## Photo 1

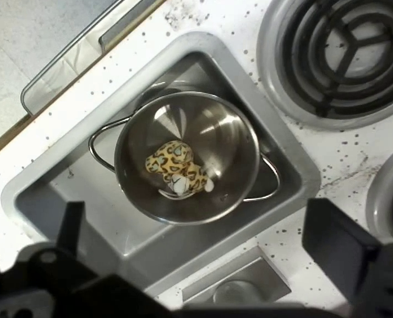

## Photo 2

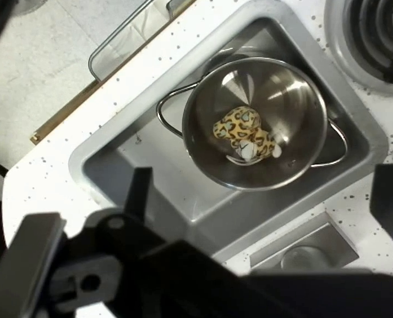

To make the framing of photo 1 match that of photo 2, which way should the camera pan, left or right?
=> Left.
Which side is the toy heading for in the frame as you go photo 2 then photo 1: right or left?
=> Left.
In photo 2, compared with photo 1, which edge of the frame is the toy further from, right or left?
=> Left.
